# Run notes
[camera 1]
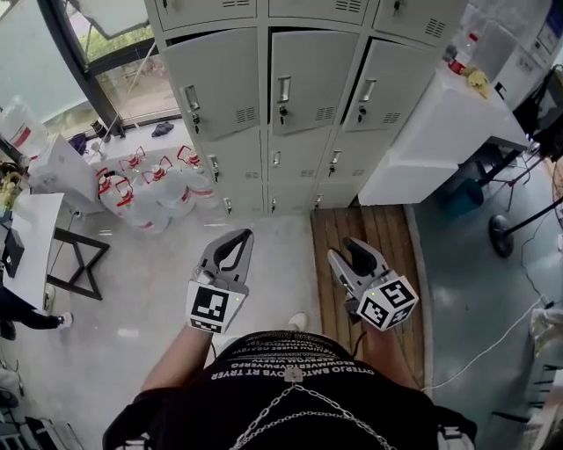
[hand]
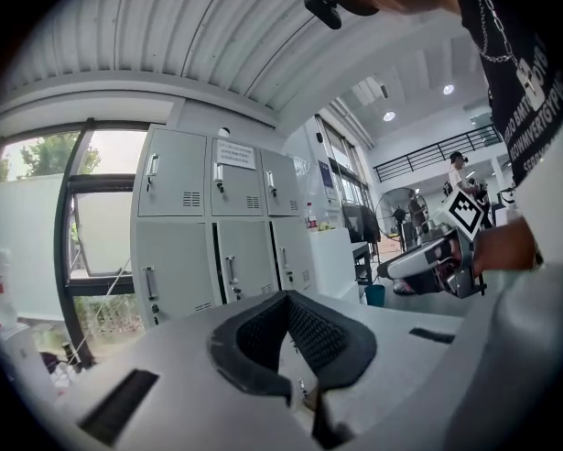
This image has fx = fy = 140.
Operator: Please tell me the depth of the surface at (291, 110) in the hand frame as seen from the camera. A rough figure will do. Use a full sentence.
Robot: The surface at (291, 110) in the hand frame has a depth from the camera of 5 feet.
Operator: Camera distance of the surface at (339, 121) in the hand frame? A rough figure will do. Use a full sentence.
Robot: The surface at (339, 121) in the hand frame sits 12 feet from the camera.
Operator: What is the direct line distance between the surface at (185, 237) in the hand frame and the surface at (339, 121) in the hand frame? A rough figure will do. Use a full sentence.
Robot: The surface at (339, 121) in the hand frame lies at a distance from the surface at (185, 237) in the hand frame of about 18 feet.
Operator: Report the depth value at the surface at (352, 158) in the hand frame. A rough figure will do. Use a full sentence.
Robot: The camera's distance to the surface at (352, 158) in the hand frame comes out to 14 feet.
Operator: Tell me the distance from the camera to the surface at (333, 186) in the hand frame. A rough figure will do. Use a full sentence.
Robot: The camera sees the surface at (333, 186) in the hand frame at a depth of 7 feet.
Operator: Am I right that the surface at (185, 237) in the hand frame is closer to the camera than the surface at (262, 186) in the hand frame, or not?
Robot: yes
